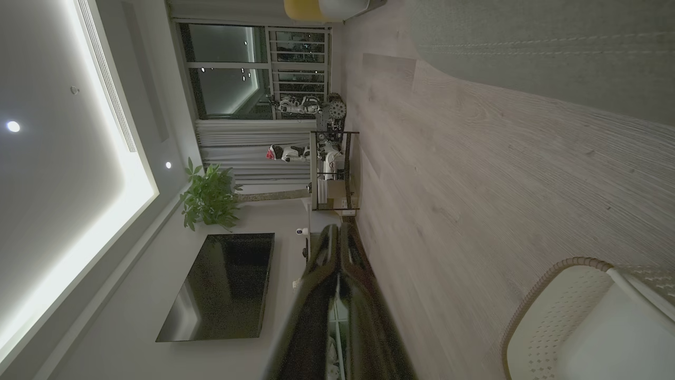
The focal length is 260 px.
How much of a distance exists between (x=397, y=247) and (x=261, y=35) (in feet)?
10.90

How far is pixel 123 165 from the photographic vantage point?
3.04m

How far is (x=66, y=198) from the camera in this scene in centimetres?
233.8

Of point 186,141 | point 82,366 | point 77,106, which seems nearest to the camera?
point 82,366

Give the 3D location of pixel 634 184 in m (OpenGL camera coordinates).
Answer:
(0.445, 0.007, -0.376)

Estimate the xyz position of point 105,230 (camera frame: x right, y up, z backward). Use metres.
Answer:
(-2.392, -0.429, -2.657)

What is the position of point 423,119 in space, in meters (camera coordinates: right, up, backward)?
(0.359, 0.290, -1.096)

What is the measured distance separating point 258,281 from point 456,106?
81.51 inches

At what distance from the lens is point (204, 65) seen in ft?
11.81

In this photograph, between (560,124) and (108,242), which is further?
(108,242)

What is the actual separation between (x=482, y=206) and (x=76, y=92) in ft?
11.70

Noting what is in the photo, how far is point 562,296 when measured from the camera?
1.292 feet

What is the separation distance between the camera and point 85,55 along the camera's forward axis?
252.2 cm

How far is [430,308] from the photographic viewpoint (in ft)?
3.58

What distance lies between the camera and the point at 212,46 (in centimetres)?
348.8

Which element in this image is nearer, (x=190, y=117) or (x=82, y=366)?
(x=82, y=366)

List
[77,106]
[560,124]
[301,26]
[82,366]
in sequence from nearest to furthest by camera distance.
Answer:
1. [560,124]
2. [82,366]
3. [77,106]
4. [301,26]

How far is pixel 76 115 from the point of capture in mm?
2477

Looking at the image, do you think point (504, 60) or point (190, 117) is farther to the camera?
point (190, 117)

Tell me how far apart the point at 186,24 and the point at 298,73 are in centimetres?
151.7

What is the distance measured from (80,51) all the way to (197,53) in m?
1.33

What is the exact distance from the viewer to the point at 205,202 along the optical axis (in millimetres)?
3111

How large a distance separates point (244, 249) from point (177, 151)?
2.22 m
